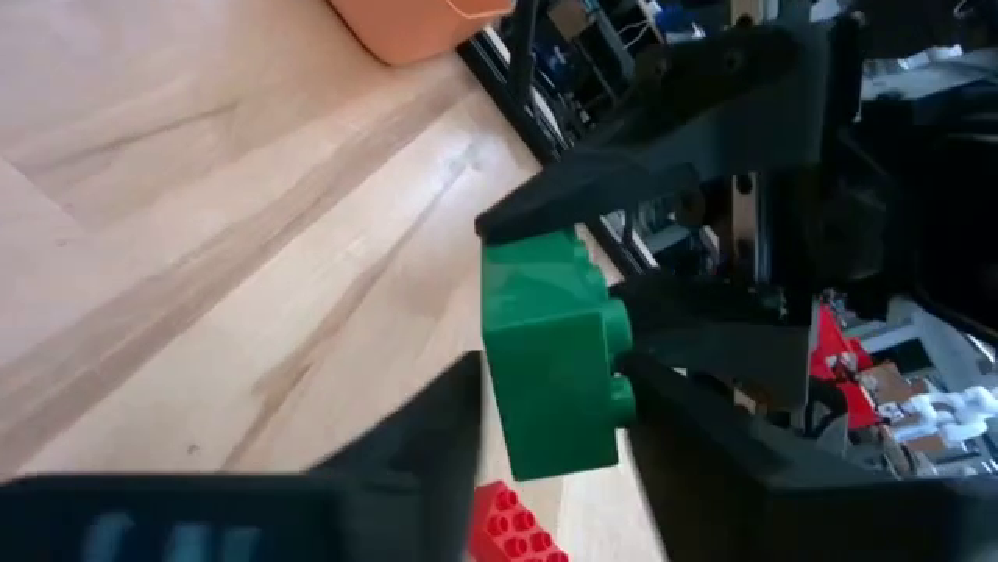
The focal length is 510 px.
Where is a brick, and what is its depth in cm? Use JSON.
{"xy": [546, 367], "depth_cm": 9.0}
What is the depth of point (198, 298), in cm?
20.5
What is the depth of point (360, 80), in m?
0.385
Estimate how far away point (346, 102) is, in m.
0.356
